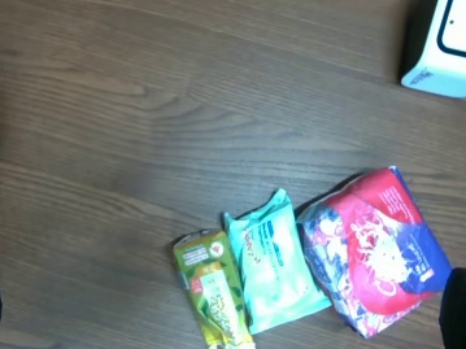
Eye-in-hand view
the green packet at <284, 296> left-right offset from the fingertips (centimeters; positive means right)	7.3
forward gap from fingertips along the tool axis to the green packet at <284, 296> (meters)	0.248
